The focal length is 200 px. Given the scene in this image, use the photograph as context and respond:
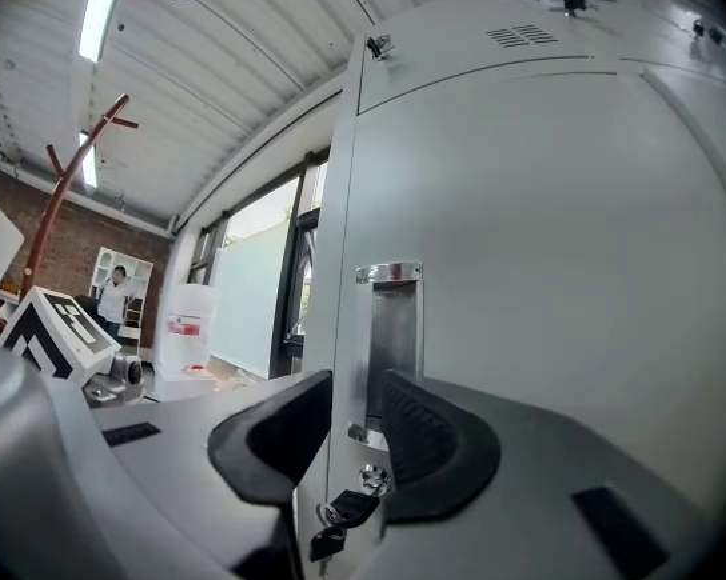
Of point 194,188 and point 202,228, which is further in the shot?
point 202,228

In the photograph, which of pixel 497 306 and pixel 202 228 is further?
pixel 202 228

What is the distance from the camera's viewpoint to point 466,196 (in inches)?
3.99

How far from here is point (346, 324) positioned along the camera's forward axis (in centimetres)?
12.7

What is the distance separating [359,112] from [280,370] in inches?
51.18

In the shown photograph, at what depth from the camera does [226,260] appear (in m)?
1.996

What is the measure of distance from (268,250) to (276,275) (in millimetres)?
291

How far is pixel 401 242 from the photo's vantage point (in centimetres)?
11.8

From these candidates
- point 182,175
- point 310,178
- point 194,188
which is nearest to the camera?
point 310,178

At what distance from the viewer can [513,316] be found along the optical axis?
8.1 centimetres

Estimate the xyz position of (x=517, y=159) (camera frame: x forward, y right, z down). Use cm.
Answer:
(8.8, 9.1, -7.4)

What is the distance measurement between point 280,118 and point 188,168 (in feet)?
5.418

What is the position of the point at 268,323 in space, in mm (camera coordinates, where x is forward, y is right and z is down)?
(1363, -673, 248)

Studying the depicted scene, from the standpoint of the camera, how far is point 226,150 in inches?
63.40

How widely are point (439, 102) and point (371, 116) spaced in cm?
6.9

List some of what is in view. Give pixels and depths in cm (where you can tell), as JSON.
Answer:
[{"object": "recessed handle", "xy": [391, 334], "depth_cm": 11.0}, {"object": "locker door", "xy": [562, 255]}, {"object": "key", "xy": [346, 515]}]

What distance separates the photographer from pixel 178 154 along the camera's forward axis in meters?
1.483

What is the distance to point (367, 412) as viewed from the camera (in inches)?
4.20
